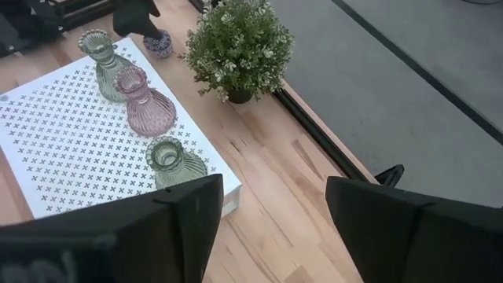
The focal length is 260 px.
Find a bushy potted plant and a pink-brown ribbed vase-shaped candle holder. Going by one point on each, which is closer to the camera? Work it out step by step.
Bushy potted plant: pixel (240, 42), depth ≈ 38.8 cm
Pink-brown ribbed vase-shaped candle holder: pixel (151, 108), depth ≈ 34.5 cm
Compare the depths: 34.5 < 38.8
Answer: pink-brown ribbed vase-shaped candle holder
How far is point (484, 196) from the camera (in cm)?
138.6
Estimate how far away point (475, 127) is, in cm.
155.4
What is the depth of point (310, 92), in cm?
158.3
